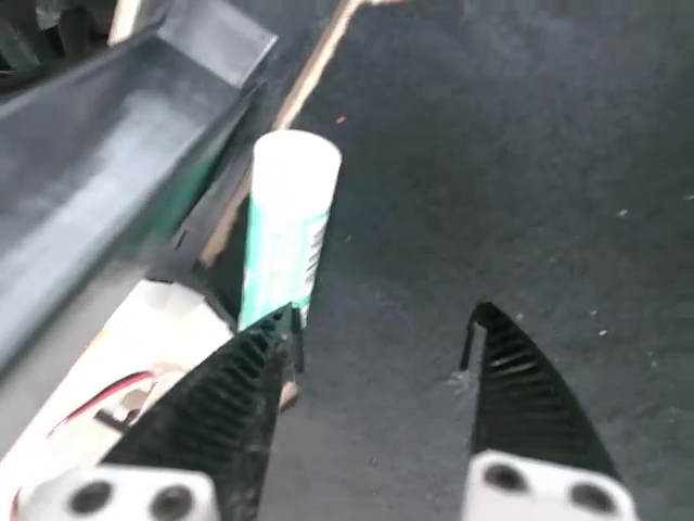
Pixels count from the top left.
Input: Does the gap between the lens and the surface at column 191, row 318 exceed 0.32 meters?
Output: no
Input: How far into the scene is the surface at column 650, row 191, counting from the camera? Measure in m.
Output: It's about 0.121 meters away.
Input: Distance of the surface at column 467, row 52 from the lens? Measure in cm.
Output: Somewhere near 10.9 centimeters.
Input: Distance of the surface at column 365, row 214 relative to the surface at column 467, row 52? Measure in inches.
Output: Somewhere around 1.9 inches.
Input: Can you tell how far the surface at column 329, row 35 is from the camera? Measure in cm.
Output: Its depth is about 11.3 centimeters.
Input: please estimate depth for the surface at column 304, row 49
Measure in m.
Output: 0.115 meters or so.
